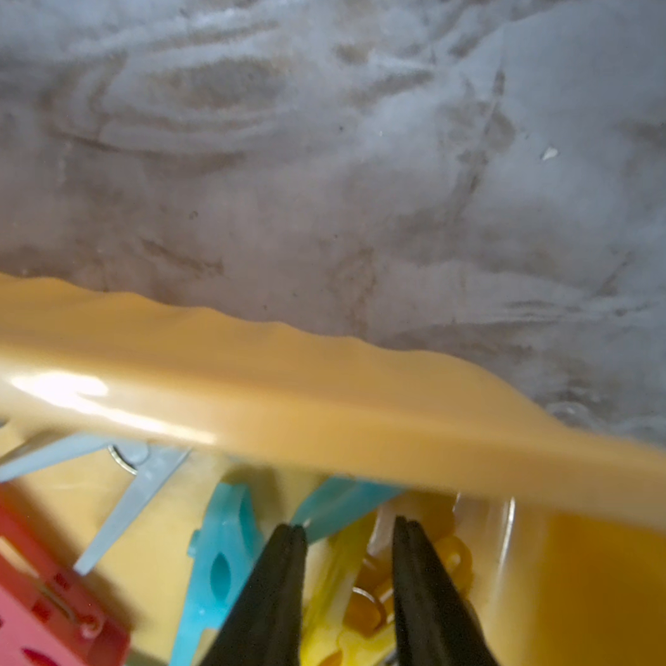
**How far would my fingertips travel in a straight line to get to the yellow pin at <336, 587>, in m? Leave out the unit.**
0.013

